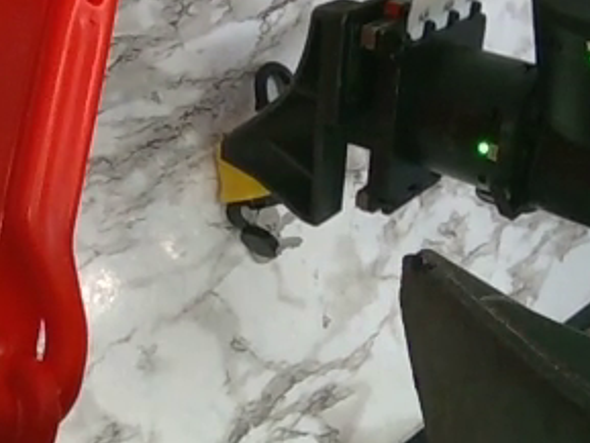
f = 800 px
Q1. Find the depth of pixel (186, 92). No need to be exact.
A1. Looks like 44 centimetres.

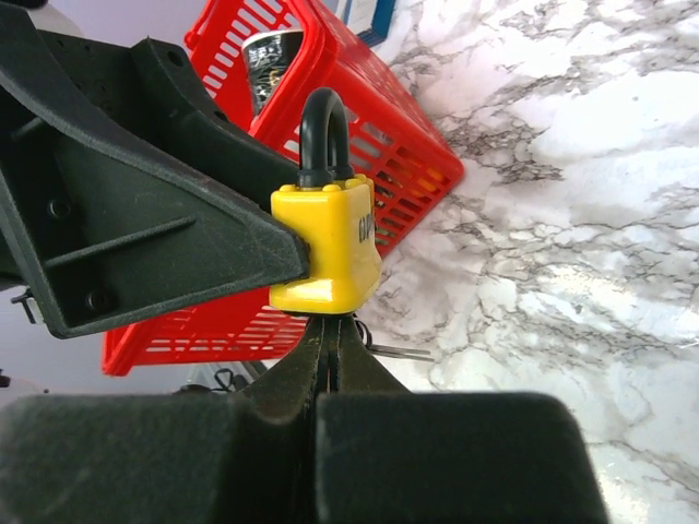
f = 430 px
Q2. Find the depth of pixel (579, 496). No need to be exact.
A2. Looks like 3 centimetres.

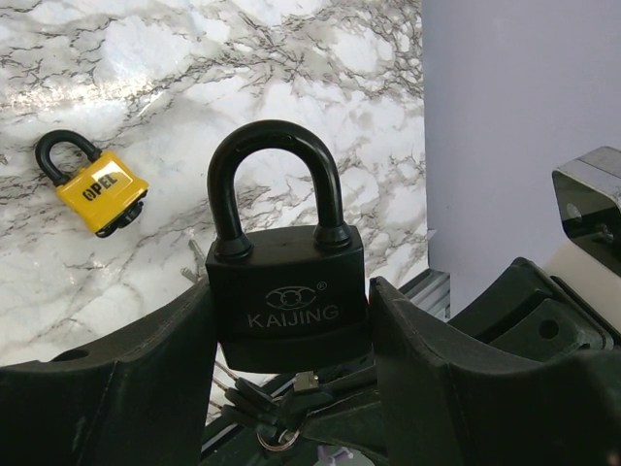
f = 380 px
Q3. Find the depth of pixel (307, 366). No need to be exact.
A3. Looks like 14 centimetres.

